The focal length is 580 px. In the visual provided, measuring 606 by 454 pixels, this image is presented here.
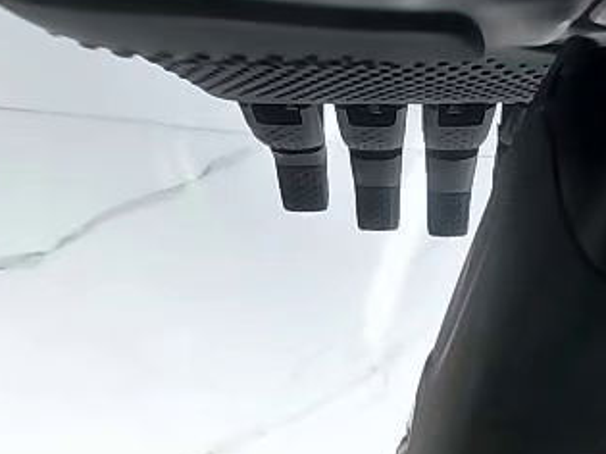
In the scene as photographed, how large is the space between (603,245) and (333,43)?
40 millimetres

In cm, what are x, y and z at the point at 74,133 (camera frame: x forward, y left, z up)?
(53.8, 18.5, 7.9)

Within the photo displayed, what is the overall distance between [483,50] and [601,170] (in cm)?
2.1

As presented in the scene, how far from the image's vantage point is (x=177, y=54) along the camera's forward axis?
0.083m

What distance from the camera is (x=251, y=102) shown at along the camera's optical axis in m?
0.103

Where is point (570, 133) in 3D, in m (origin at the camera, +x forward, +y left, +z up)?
(0.058, -0.029, 0.010)

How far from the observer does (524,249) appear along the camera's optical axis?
66 mm

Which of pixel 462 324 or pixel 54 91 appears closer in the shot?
pixel 462 324

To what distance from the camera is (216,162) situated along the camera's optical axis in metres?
0.577

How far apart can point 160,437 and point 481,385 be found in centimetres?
73.6

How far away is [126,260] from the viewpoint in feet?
2.022

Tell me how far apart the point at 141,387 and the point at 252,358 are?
119 millimetres

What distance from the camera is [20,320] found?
2.053 ft

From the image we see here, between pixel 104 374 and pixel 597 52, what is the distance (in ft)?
2.270

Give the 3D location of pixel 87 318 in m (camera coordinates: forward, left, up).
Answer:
(0.644, 0.205, -0.089)

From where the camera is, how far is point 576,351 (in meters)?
0.064

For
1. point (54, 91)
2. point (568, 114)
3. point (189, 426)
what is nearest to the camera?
point (568, 114)

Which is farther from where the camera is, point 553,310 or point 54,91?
point 54,91

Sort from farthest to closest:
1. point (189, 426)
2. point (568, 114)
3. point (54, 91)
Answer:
point (189, 426), point (54, 91), point (568, 114)

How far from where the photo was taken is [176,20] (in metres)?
0.072

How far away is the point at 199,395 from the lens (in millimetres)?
732

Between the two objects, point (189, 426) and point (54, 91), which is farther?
point (189, 426)

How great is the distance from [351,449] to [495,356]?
0.824 meters
